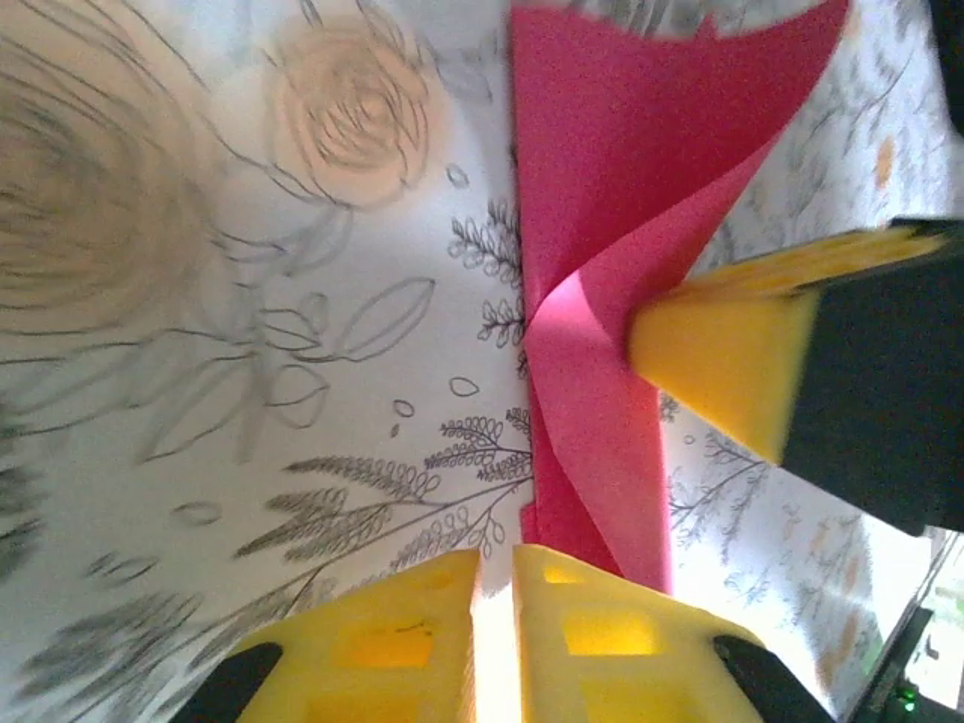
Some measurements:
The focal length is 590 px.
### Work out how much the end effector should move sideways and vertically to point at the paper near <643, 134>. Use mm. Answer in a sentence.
Shift 32mm to the right and 61mm up.

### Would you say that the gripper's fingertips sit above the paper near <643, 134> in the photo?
No.

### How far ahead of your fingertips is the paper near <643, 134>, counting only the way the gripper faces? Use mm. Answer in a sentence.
The paper near <643, 134> is 66mm ahead.

